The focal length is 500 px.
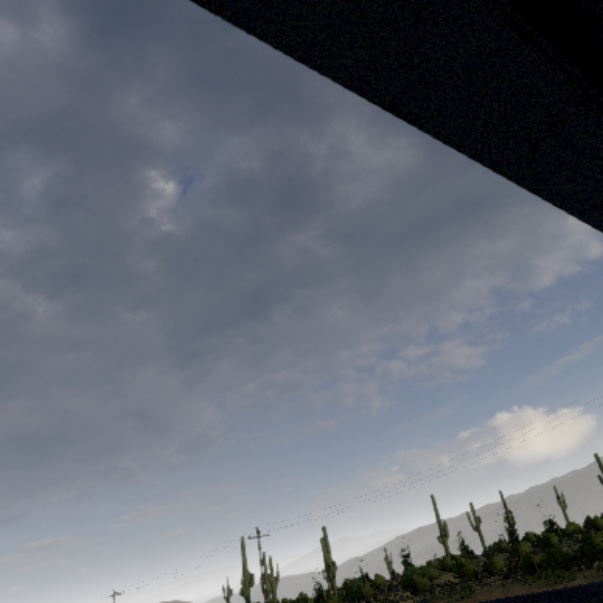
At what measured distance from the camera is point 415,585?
42.2 metres

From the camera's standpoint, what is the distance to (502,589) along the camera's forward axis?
29348 millimetres

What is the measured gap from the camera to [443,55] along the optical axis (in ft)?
2.52

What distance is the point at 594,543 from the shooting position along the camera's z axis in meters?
28.1
